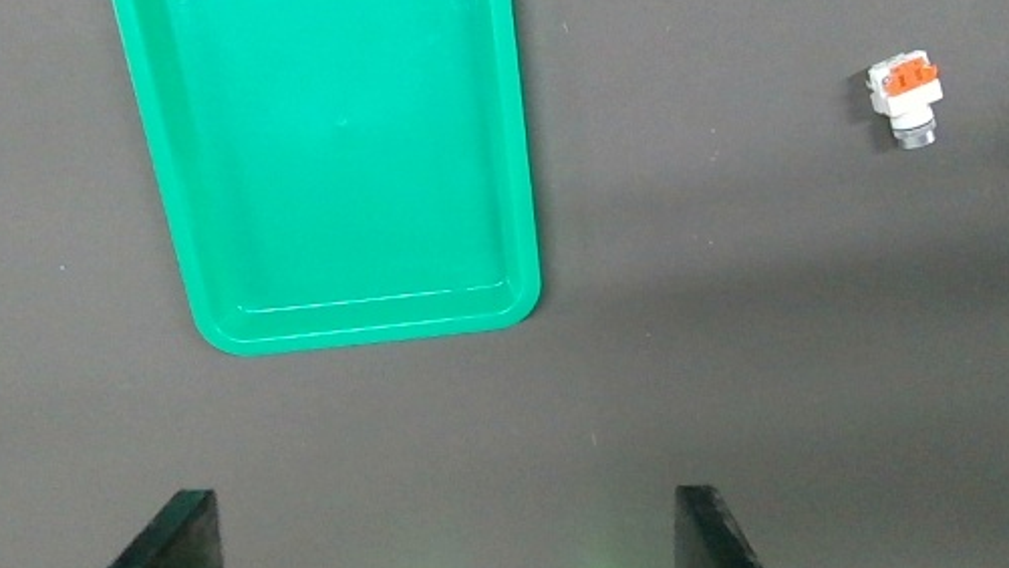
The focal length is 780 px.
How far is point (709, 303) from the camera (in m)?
0.62
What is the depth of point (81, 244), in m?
0.60
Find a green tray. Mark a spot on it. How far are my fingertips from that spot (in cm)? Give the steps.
Where the fingertips would meet: at (450, 539), depth ~ 16.4 cm
Green tray: at (317, 25), depth ~ 55.0 cm
Ahead = object depth - fingertip depth = 55.0 - 16.4 = 38.6 cm
Right of the fingertips ~ -11.8 cm
Down from the fingertips ~ -21.7 cm
Total distance = sqrt(ahead**2 + right**2 + down**2) = sqrt(38.6**2 + (-11.8)**2 + (-21.7)**2) = 45.8 cm
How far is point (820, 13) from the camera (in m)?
0.55
